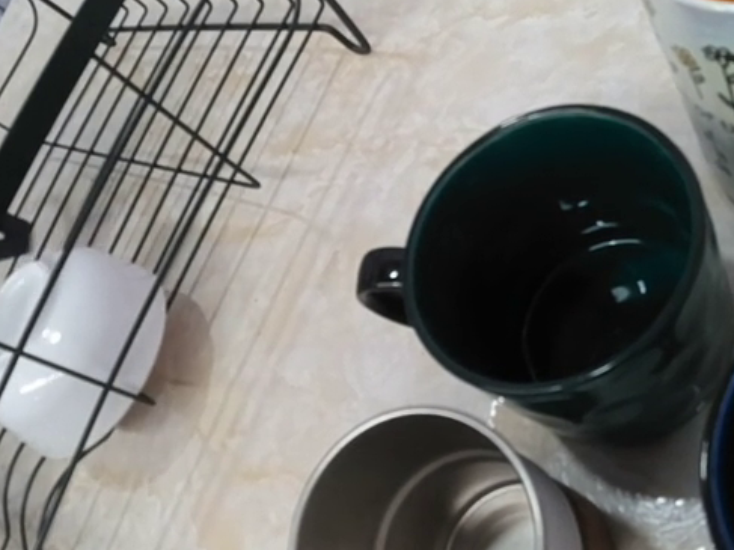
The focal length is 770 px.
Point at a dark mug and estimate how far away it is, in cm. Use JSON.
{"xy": [558, 273], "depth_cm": 28.4}
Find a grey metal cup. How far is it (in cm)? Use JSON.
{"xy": [437, 547], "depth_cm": 27.2}
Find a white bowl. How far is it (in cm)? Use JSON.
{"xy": [100, 294], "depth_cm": 34.8}
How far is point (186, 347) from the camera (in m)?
0.396
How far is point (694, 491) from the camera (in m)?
0.242
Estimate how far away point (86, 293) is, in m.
0.344
